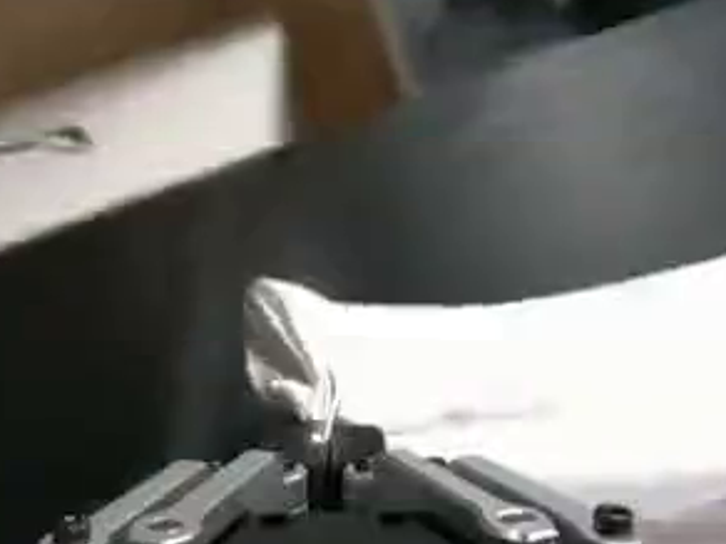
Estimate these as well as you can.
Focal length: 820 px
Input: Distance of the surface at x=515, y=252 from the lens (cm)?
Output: 39
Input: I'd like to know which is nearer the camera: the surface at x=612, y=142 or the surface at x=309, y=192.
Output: surface at x=612, y=142
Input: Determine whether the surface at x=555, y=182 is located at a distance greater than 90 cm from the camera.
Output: no
